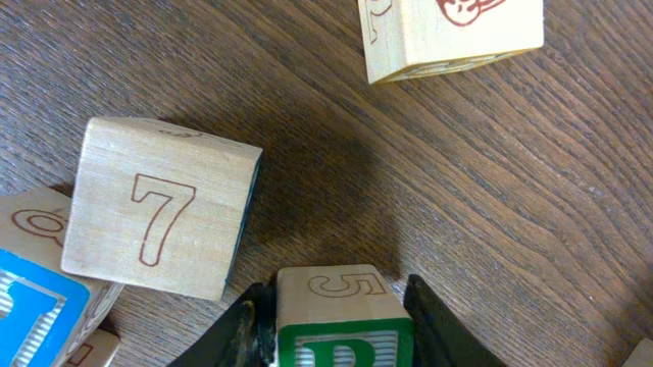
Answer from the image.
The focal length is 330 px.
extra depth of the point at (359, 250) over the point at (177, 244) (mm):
38
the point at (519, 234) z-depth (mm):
115
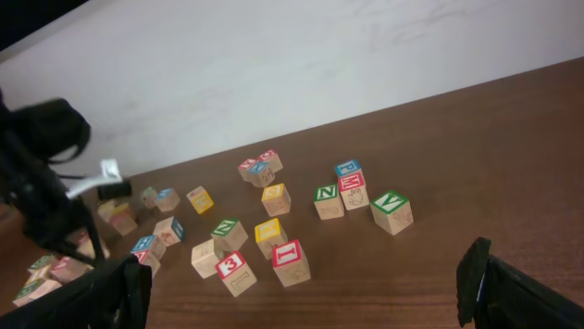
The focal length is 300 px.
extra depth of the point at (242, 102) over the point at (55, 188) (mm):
259
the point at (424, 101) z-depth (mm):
559
